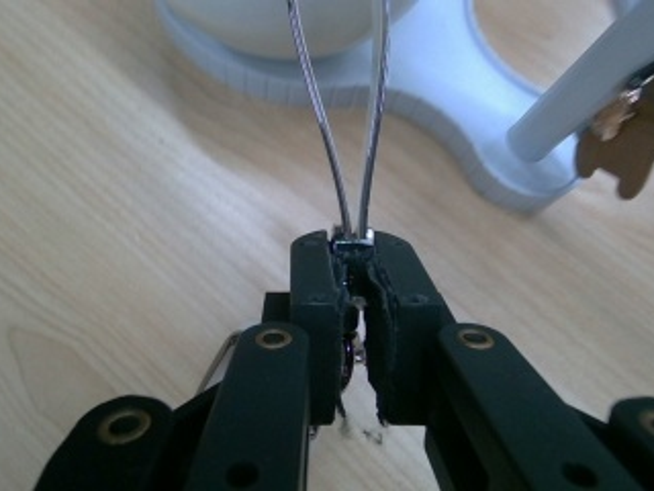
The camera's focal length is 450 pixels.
How far does the post at (618, 70) lie from the point of view of this shot (cm)? Number only. Answer: 15.1
What's the distance to the brown bear-shaped tag at (642, 150) from the camera position (cm)? Number only. Answer: 16.5
what is distance of the spot at (561, 84) to the camera
Give it in cm. Number only. Answer: 17.1
Quick one: depth of the spot at (242, 129) (cm)? Number only. Answer: 20.2
